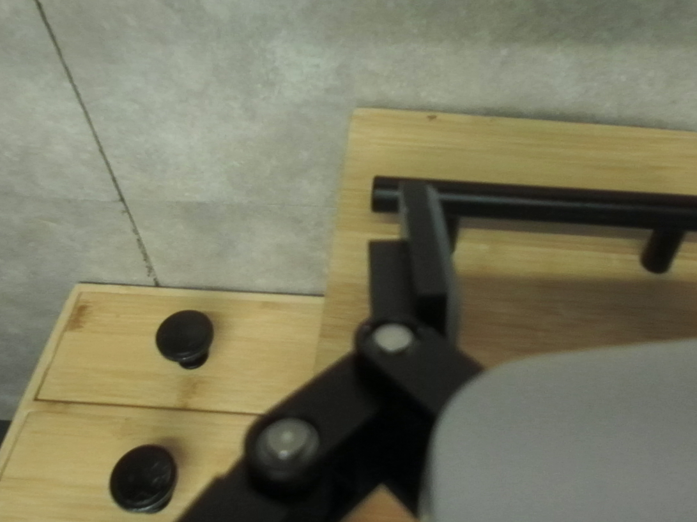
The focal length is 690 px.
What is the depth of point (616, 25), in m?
0.266
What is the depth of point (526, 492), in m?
0.068
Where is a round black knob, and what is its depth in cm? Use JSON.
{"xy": [184, 332], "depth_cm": 37.7}
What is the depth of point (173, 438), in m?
0.355
